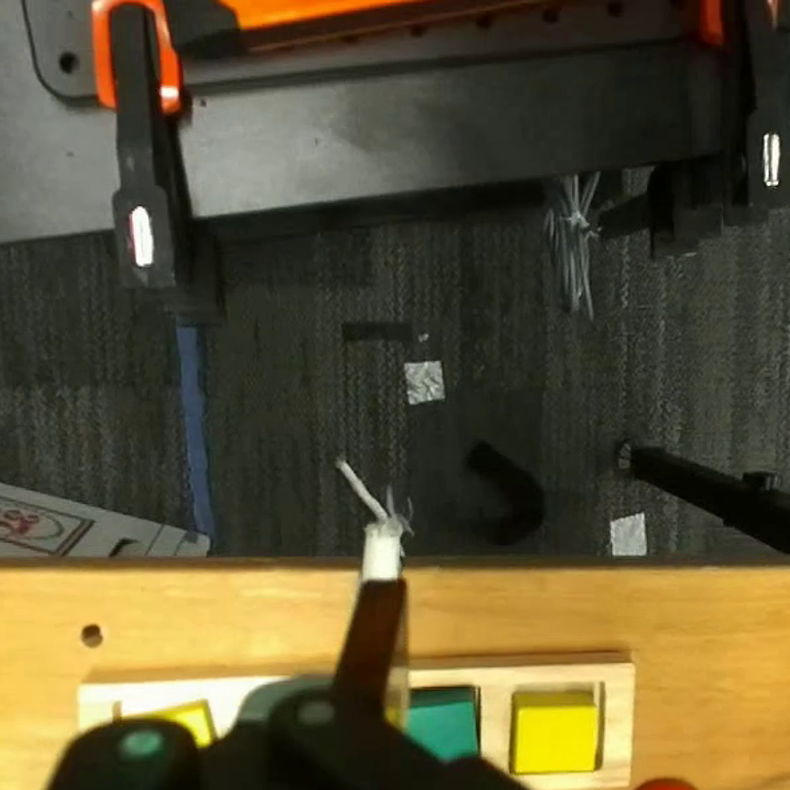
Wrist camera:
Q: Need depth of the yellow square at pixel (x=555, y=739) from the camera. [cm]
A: 39.0
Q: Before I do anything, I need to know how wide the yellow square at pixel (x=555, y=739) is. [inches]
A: 1.5
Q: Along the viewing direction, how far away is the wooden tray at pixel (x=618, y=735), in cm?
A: 39.8
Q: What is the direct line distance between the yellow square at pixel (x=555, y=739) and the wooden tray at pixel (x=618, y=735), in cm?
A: 2.7
